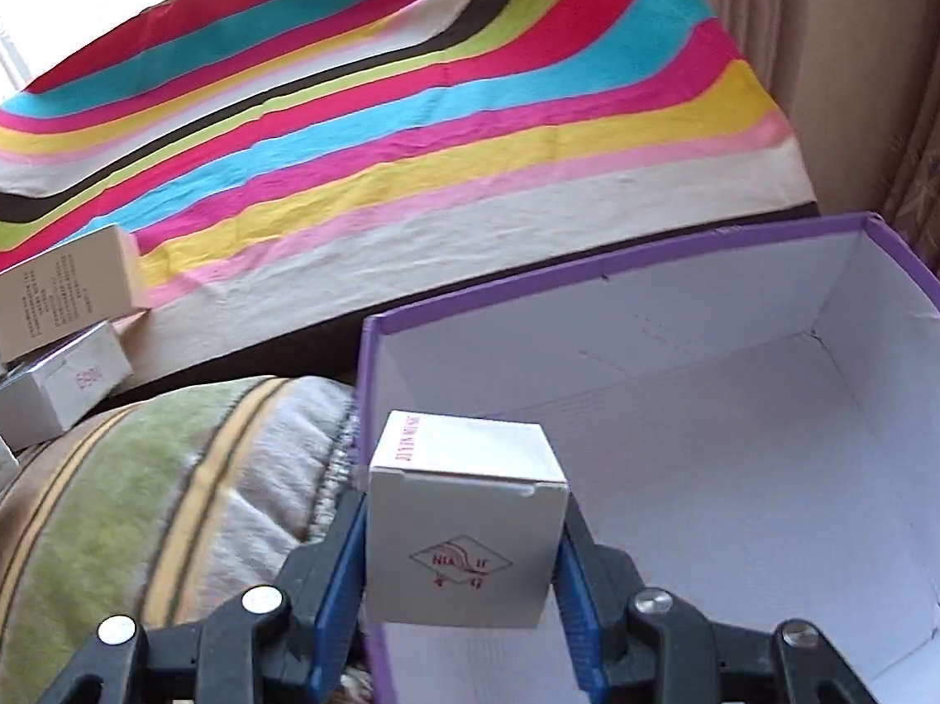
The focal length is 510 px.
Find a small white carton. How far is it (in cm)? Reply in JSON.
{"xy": [466, 522], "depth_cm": 9.8}
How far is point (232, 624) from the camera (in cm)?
6.9
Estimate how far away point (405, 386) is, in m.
0.26
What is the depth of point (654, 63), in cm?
32.5
